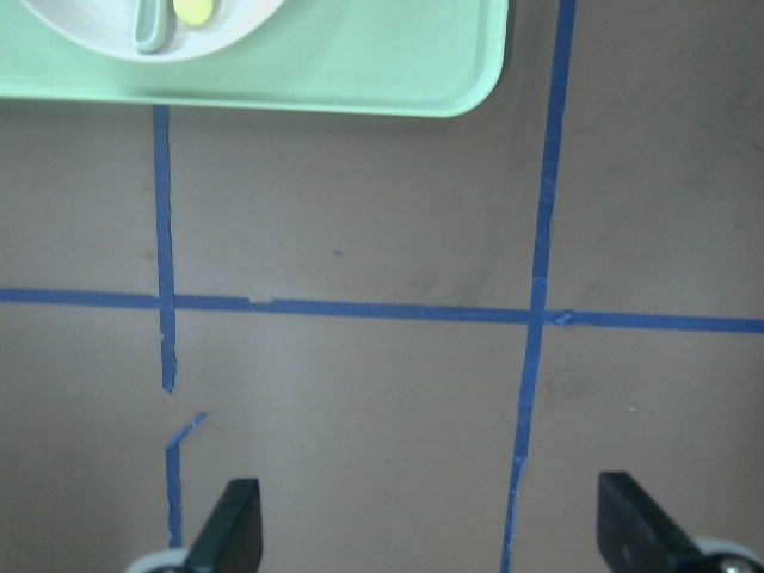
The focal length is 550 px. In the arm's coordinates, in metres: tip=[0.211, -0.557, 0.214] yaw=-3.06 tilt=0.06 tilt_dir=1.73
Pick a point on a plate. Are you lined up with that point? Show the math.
Plate: at (99, 24)
Where the gripper would land: (403, 324)
Gap right in the image: about -0.167 m
Gap up in the image: about 0.183 m
Image right, in the arm's axes = (cos(yaw), sin(yaw)) = (cos(-3.06), sin(-3.06)) = (-0.997, -0.082)
Image up, in the arm's axes = (-sin(yaw), cos(yaw)) = (0.082, -0.997)
Move = gap right * image right + gap up * image up = -0.167 * (-0.997, -0.082) + 0.183 * (0.082, -0.997) = (0.182, -0.169) m
Goal = tip + move = (0.211, -0.557) + (0.182, -0.169) = (0.393, -0.726) m
Length of the move = sqrt(0.182^2 + (-0.169)^2) = 0.248 m
Lined up (within 0.02 m)? 0.248 >= 0.02, so no
